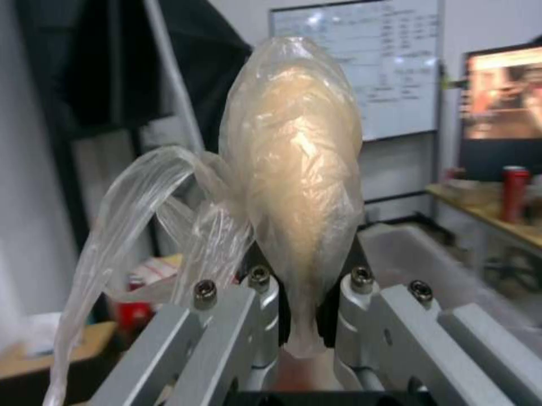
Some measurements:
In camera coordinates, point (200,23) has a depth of 1082 mm.
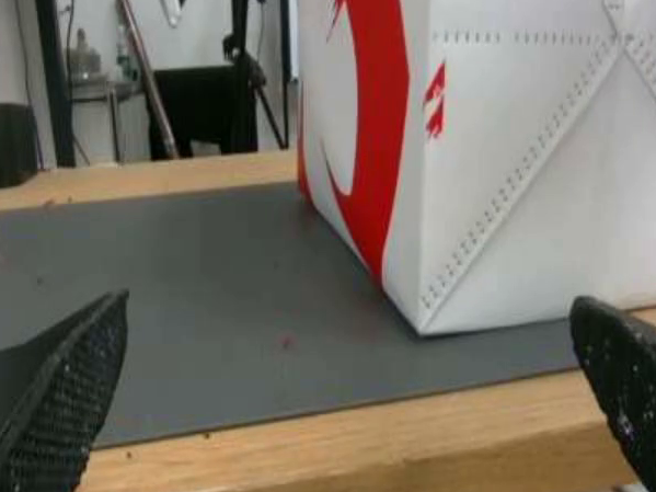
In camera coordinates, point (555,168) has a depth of 227 mm.
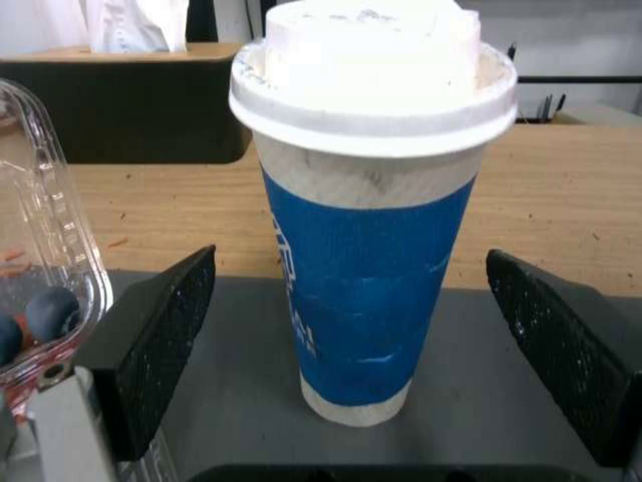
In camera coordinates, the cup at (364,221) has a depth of 97 mm.
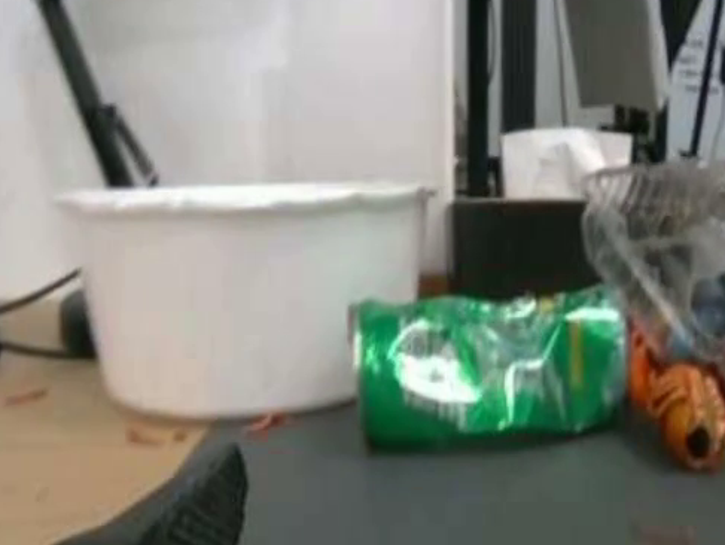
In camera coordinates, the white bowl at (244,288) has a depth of 385 mm.
